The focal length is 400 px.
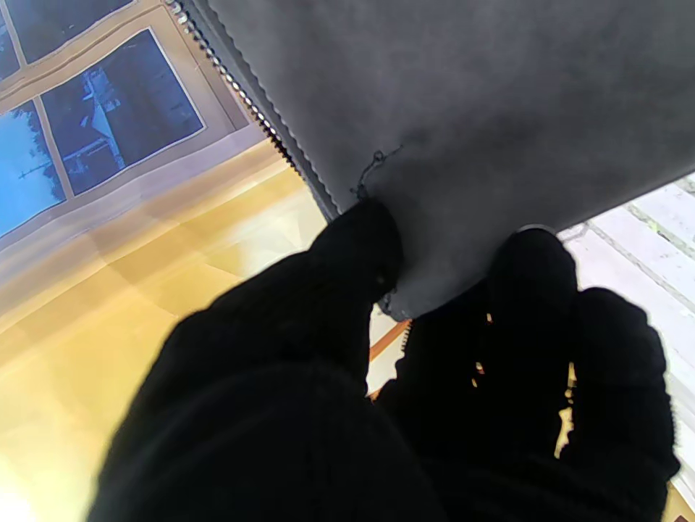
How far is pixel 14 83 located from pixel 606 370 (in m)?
0.915

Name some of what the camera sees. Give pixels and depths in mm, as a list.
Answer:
- grey fabric [526,108]: 118 mm

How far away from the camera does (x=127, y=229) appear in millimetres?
554

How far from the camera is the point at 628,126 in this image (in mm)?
116

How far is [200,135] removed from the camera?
0.597 metres

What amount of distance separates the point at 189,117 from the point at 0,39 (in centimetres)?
42.4

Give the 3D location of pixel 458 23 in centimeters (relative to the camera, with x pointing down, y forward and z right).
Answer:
(-7.0, 11.5, 3.3)

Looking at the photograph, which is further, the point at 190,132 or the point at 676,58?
the point at 190,132

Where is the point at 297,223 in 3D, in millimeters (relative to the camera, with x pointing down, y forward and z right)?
(-50, 541, -65)

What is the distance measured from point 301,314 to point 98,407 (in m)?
0.574

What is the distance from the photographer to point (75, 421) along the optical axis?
534 millimetres

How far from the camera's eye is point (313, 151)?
0.133 meters

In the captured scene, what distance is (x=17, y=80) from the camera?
689mm

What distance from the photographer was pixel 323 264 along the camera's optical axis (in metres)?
0.089

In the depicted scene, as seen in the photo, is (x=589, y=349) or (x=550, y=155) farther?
(x=550, y=155)

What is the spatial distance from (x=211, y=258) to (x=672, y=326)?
0.494m

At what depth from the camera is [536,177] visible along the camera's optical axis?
0.122 m
